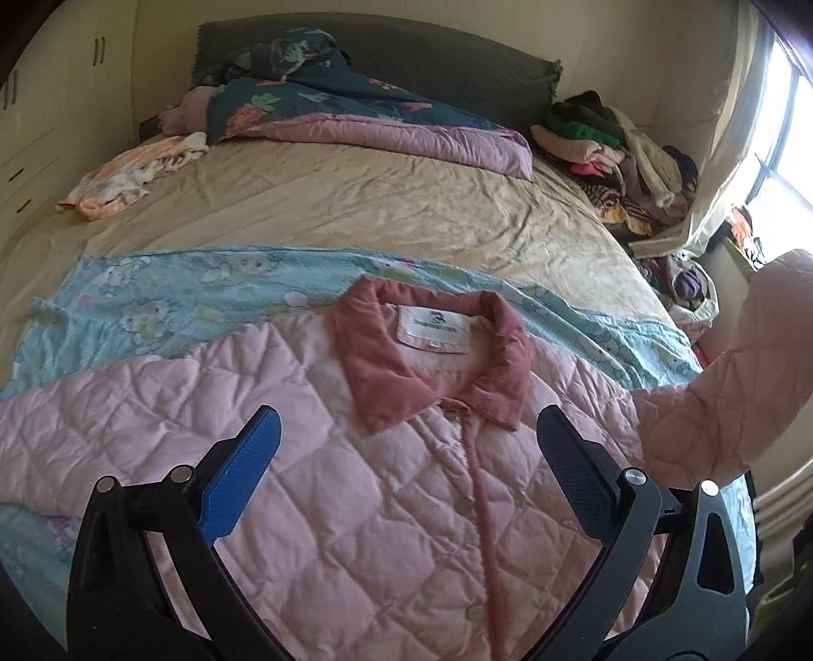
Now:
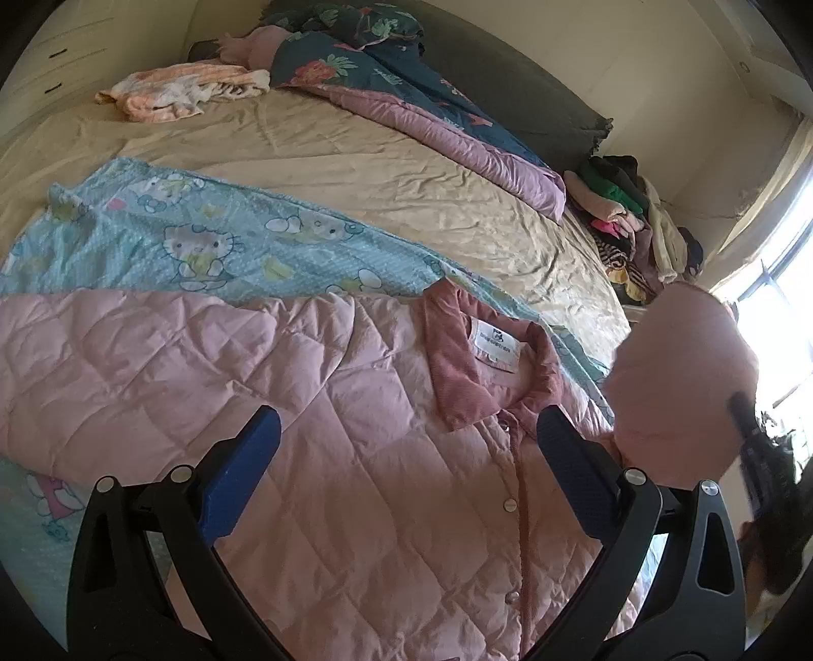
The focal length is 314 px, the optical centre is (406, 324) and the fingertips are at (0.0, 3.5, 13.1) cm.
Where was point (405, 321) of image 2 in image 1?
[316, 331]
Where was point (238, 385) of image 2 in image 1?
[168, 423]
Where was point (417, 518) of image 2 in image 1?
[338, 529]
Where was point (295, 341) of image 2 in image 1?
[211, 376]
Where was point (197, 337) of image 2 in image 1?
[139, 391]
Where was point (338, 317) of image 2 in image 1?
[248, 345]
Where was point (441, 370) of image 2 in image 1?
[357, 372]
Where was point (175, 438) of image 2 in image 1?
[124, 471]
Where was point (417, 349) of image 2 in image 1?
[331, 356]
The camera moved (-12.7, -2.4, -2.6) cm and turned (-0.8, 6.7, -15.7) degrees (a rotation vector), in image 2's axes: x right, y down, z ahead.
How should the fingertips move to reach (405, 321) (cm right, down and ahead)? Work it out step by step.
Match in image 1: (316, 331)
Lens distortion: small
With the camera's turn undone = (316, 331) rotated by (0.8, -6.7, 15.7) degrees = (277, 296)
Shift in x = 277 - 405 = -128 px
Pixels from centre = 277 - 406 = -129 px
Depth = (focal length * move right - pixels from centre * move ahead) / shift = (314 * (-12.7) - (-129) * (-2.6)) / (-128) = (-3987.8 - 335.4) / (-128) = -4323.2 / (-128) = 33.8 cm
Right of the camera = (x - centre x) * depth / focal length = (405 - 406) * 33.8 / 314 = -0.1 cm
Down from the camera = (y - centre y) * depth / focal length = (321 - 324) * 33.8 / 314 = -0.3 cm
From the fingertips = (right, down, depth) - fingertips = (-0.1, -0.3, 33.8) - (0.0, 3.5, 13.1) = (-0.1, -3.8, 20.7) cm
Would closing now pinch that exact spot? no
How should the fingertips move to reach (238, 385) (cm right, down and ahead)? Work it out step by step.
Match in image 1: (168, 423)
Lens distortion: too large to triangulate
Estimated depth ≈ 21.2 cm
Right of the camera ≈ -12.9 cm
Down from the camera ≈ 4.7 cm
From the fingertips = (right, down, depth) - fingertips = (-12.9, 4.7, 21.2) - (0.0, 3.5, 13.1) = (-12.9, 1.2, 8.1) cm
Would closing now pinch that exact spot? no
